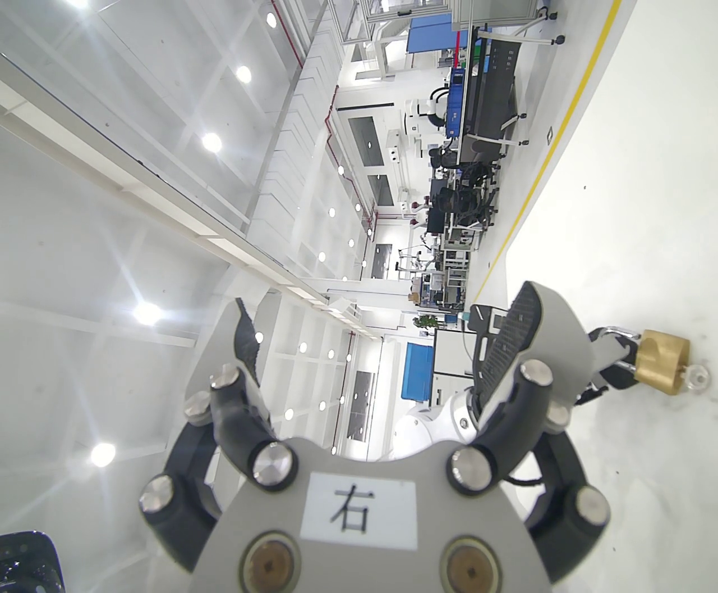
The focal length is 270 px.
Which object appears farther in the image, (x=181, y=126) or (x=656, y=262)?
(x=181, y=126)

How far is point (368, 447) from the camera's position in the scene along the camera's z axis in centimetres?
578.6

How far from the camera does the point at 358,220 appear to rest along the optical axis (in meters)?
6.91

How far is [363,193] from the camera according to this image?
6.68 metres

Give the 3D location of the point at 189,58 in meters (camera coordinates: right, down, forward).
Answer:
(-1.934, -2.521, 2.821)

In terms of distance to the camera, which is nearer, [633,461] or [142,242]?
[633,461]

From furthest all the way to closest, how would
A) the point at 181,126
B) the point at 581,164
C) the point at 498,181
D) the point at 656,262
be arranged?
the point at 498,181 → the point at 181,126 → the point at 581,164 → the point at 656,262

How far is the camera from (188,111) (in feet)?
9.61

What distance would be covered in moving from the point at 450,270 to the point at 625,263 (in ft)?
20.90

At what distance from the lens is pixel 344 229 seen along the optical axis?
21.612 feet

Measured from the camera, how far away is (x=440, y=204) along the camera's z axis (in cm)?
493.1

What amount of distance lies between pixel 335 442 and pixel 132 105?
6706mm

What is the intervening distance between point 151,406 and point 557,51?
5087mm

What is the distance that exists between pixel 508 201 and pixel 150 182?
164.34 inches

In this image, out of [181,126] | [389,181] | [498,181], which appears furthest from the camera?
[389,181]

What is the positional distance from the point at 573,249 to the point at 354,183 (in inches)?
260.73

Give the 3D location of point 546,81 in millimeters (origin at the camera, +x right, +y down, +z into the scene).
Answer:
(1646, -1791, 2267)

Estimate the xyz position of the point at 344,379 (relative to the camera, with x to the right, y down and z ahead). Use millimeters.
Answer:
(-388, 2364, 6572)

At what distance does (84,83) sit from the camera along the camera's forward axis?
202.1cm

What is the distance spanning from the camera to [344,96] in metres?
5.61

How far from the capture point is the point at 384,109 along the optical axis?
547.3cm

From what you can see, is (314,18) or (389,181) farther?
(389,181)

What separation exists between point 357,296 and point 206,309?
9.944 ft
